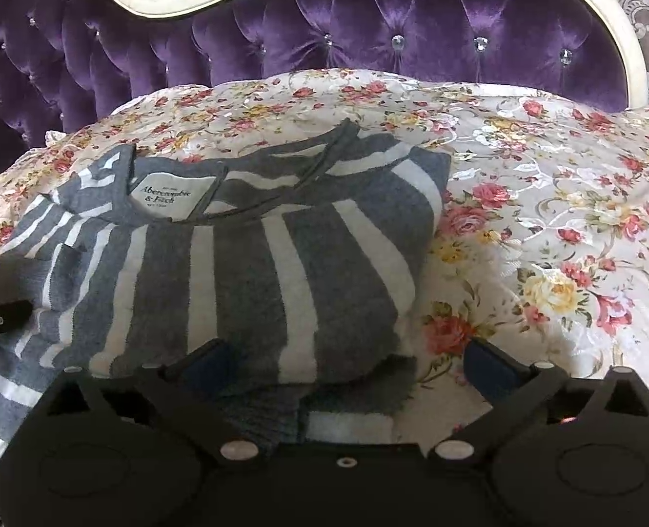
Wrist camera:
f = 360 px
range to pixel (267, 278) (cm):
16.7
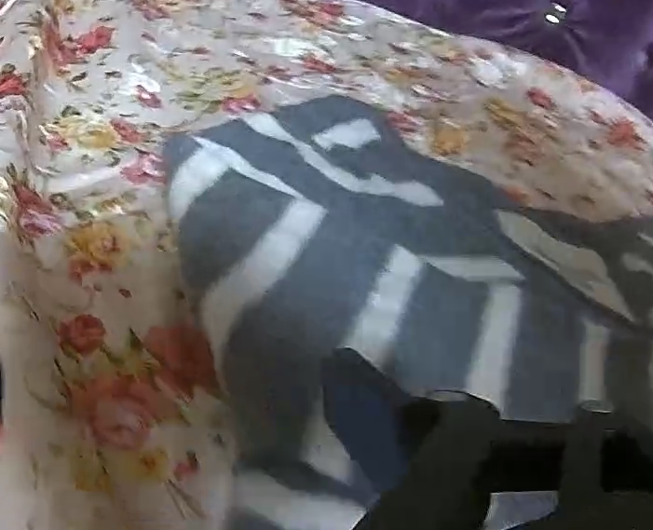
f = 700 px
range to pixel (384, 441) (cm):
11.9
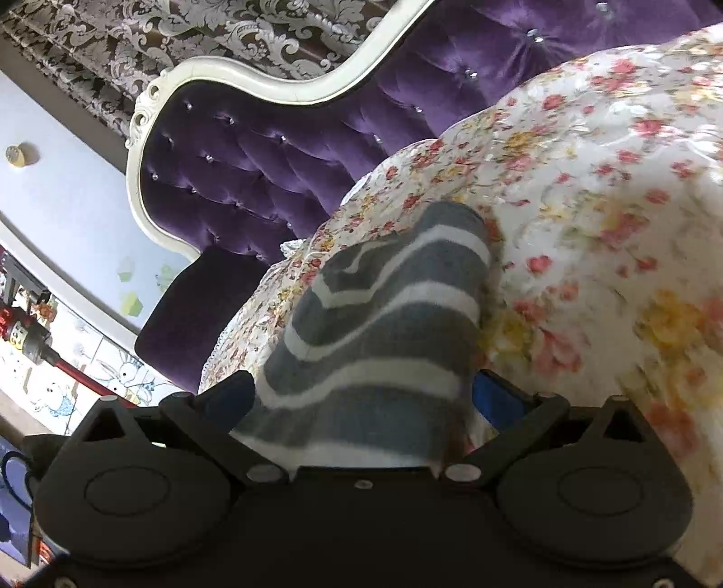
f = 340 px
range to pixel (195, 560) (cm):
3.3
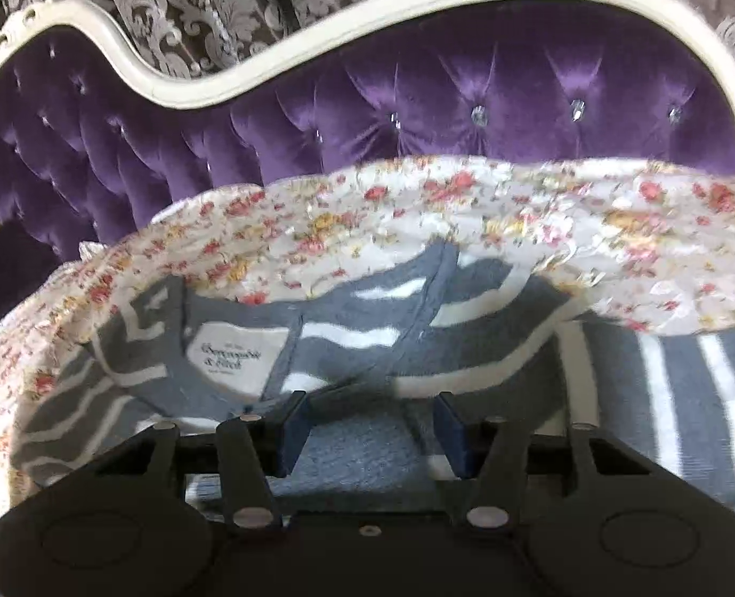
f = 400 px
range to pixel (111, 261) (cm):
43.0
